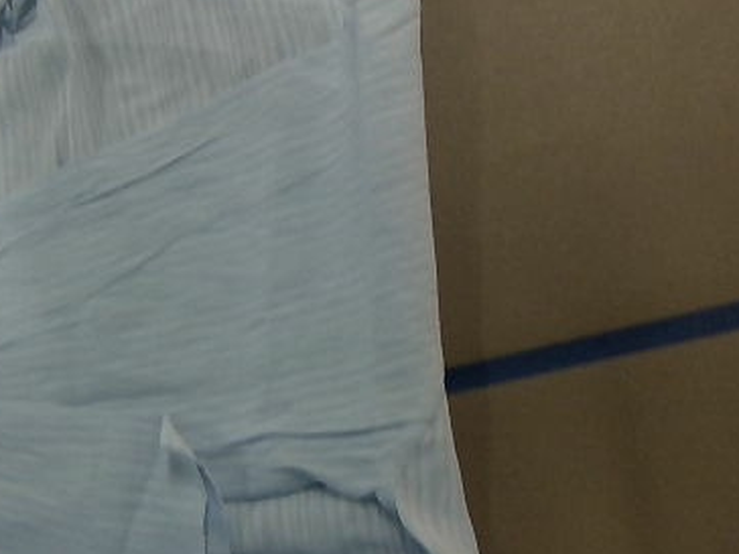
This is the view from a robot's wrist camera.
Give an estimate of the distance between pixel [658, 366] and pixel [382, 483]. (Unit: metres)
Estimated: 0.108 metres.
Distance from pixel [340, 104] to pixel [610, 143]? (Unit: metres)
approx 0.106 metres
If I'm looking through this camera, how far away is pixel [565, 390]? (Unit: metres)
0.355 metres from the camera.
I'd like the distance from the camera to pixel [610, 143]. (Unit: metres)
I'd estimate 0.368 metres.
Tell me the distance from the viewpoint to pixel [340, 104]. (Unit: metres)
It's 0.384 metres away.
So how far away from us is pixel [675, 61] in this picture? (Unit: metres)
It's about 0.369 metres away.
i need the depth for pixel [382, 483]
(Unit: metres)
Somewhere near 0.352 metres.
